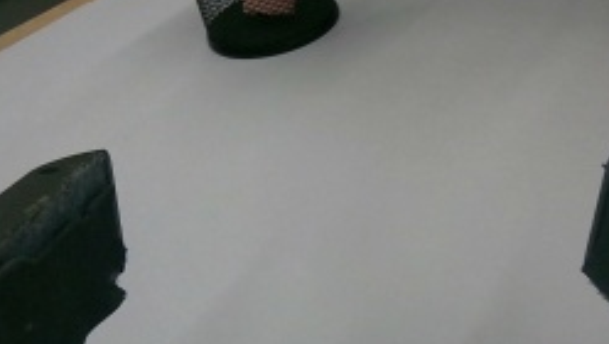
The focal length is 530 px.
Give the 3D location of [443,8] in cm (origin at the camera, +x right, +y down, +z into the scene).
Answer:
(8.2, -9.7, 31.9)

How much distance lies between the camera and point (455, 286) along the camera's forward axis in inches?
6.50

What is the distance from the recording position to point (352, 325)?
16.2 cm

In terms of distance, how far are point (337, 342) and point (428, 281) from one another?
36 millimetres

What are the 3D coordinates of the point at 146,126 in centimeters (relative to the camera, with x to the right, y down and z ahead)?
(-8.2, -2.3, 28.1)

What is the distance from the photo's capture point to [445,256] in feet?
0.575

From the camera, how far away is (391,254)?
0.593ft

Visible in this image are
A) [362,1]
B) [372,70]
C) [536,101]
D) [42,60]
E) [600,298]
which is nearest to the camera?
[600,298]

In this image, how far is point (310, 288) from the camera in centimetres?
17.6

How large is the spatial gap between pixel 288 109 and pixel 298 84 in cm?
2.2

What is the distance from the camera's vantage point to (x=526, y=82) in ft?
0.799

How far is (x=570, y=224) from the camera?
0.175m

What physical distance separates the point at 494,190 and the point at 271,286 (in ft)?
0.290

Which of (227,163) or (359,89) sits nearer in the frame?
(227,163)

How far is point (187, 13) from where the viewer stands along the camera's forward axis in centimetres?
39.2

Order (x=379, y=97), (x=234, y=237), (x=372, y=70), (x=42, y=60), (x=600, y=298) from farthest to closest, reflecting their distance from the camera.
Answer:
(x=42, y=60), (x=372, y=70), (x=379, y=97), (x=234, y=237), (x=600, y=298)

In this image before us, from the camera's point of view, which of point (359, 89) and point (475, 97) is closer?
point (475, 97)

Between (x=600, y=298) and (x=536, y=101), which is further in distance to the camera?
(x=536, y=101)

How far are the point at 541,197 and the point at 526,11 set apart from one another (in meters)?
0.153

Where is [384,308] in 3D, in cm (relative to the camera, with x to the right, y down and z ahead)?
(2.5, 4.3, 16.4)

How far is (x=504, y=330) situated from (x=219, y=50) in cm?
23.8

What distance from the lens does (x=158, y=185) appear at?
0.239m

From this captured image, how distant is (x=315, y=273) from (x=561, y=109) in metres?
0.129
